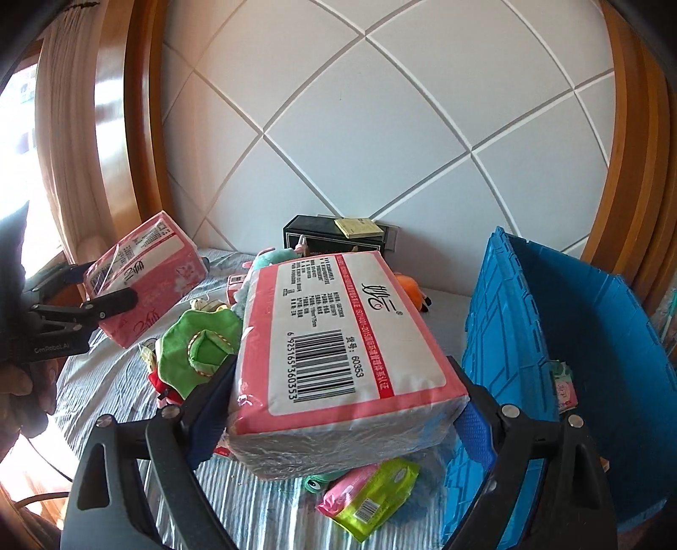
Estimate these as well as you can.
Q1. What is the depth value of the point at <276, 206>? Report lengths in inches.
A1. 32.3

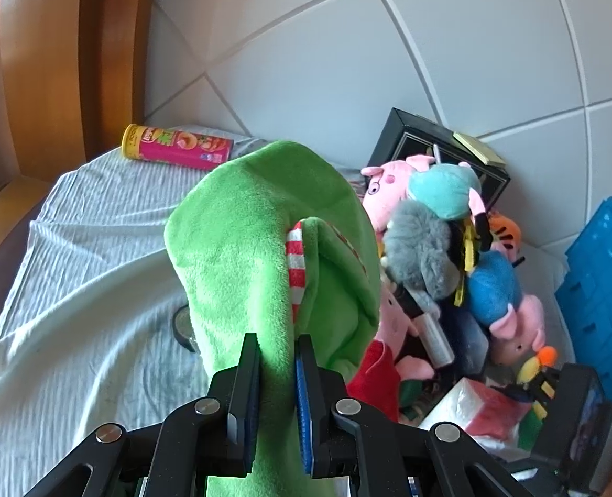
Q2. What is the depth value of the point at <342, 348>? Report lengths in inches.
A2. 6.3

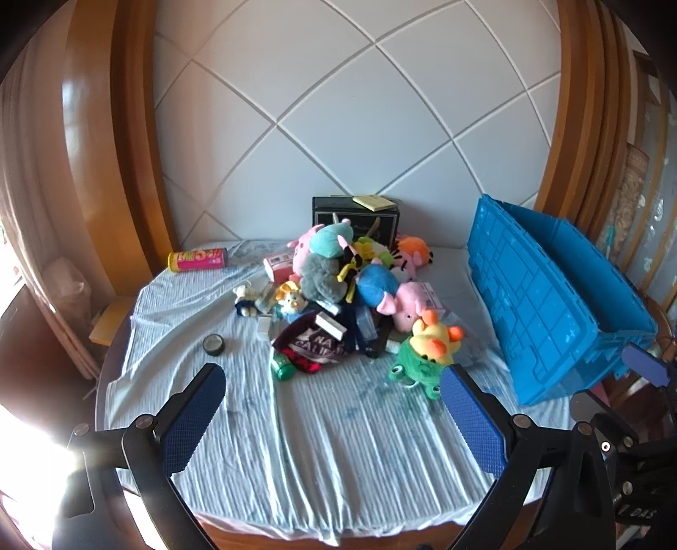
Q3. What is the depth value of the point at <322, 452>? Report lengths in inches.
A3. 16.5

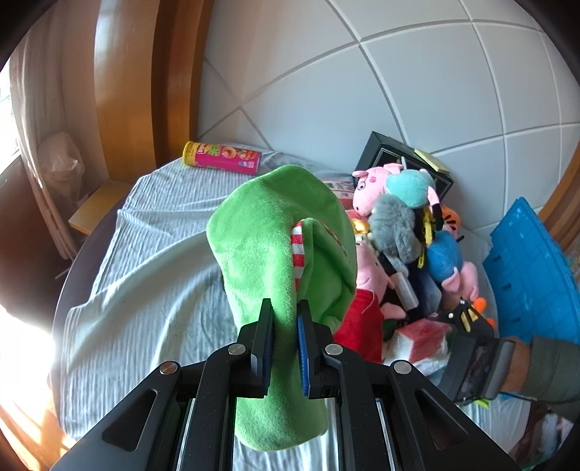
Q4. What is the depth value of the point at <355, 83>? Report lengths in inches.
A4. 19.8

